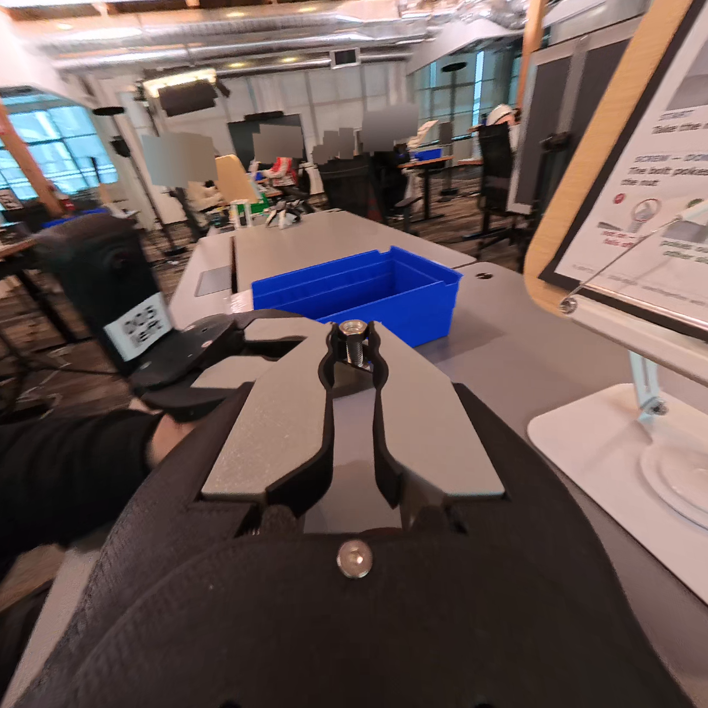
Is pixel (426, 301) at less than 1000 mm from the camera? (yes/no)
Yes.

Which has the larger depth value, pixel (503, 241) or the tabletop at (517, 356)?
Comparing pixel (503, 241) with the tabletop at (517, 356), the object at greater depth is pixel (503, 241).

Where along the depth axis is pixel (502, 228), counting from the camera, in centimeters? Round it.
From where the picture was taken, pixel (502, 228) is about 331 cm away.

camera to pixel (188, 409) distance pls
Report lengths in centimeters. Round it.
In camera coordinates, pixel (188, 409) has a depth of 15 cm.

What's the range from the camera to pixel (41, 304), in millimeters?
Pixel (41, 304) sits 2242 mm from the camera.

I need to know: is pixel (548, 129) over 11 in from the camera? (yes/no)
Yes.

